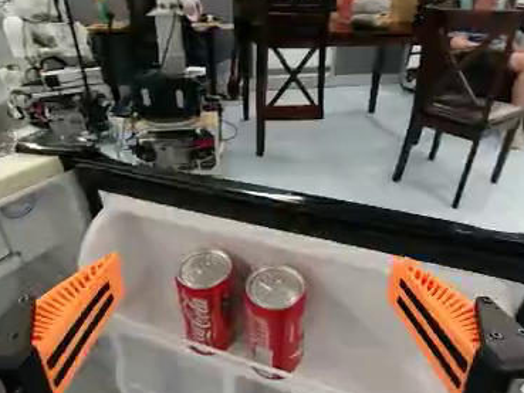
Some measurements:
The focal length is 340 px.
From one end to the other, the red can located at (276, 288) is roughly 92 mm.
To fit around the red can located at (276, 288), the fingers should spread 49 mm.
